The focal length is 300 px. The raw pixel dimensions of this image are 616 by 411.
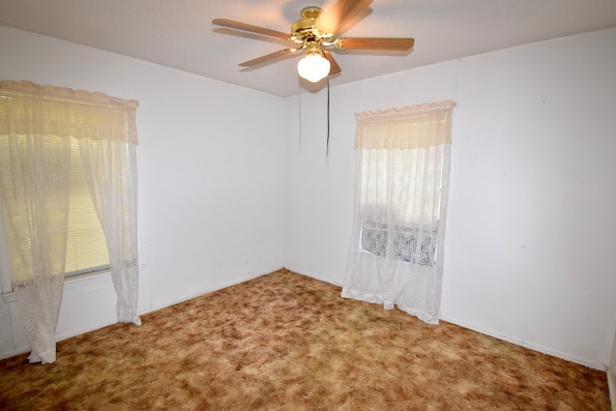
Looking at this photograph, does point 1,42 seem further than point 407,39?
Yes

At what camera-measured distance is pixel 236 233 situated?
3.99 meters

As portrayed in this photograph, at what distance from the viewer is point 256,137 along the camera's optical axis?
4.11m

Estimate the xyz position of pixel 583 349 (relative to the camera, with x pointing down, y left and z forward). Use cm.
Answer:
(115, -221, 245)

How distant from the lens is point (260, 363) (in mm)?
2408

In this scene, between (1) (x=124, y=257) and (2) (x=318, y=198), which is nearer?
(1) (x=124, y=257)

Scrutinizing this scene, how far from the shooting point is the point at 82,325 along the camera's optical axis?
277 cm

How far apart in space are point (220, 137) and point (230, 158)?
0.96 ft

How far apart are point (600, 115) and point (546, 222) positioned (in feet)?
2.87

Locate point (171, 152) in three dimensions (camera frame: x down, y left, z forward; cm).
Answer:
(-57, 147, 327)

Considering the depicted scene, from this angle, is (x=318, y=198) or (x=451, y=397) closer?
(x=451, y=397)

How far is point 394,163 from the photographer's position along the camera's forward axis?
326 centimetres

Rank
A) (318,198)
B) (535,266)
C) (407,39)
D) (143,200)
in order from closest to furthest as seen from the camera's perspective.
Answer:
(407,39)
(535,266)
(143,200)
(318,198)

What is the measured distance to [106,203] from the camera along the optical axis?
8.88ft

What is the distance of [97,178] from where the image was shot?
2.66 metres

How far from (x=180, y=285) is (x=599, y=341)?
3886mm

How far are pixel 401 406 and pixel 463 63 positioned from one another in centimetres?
292

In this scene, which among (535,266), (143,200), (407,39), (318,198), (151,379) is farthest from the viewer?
(318,198)

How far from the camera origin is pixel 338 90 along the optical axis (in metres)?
3.80

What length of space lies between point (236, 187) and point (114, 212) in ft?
4.84

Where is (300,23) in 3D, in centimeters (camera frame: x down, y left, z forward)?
(-107, 4, 180)

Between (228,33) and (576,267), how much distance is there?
3255mm

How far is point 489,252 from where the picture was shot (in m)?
2.85
